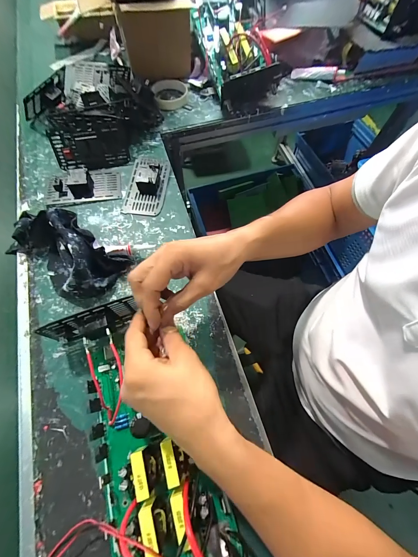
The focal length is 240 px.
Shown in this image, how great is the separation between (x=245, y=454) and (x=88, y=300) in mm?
292

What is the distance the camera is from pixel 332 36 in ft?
1.848

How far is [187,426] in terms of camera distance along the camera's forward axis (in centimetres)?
19.4

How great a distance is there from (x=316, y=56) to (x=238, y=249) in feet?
2.116

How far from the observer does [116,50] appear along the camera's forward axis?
0.613 m

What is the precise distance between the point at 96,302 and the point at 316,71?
2.368 feet

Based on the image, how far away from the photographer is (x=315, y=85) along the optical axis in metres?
0.579

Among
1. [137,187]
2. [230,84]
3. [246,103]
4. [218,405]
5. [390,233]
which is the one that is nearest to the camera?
[218,405]

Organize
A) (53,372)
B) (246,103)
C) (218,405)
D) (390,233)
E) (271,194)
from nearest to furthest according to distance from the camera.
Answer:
(218,405)
(390,233)
(53,372)
(246,103)
(271,194)

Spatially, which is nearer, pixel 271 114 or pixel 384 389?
pixel 384 389

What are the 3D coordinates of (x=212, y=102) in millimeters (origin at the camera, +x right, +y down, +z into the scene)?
(8, -404, 552)

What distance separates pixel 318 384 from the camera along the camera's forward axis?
369 mm

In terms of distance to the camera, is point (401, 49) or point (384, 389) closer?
point (384, 389)

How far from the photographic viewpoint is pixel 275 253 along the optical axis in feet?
1.117

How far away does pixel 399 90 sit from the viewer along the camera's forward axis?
2.024ft

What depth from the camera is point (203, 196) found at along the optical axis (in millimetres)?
1060

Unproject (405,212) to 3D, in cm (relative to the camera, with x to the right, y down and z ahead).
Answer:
(19.6, -6.5, 24.0)

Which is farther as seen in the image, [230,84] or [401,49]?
[401,49]

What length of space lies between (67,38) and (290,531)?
1.039 m

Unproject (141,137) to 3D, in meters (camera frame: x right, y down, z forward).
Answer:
(-0.143, -0.298, 0.506)

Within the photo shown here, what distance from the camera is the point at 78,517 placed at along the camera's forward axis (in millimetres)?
262

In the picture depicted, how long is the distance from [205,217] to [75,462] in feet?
3.106

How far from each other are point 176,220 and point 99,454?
34.5 centimetres
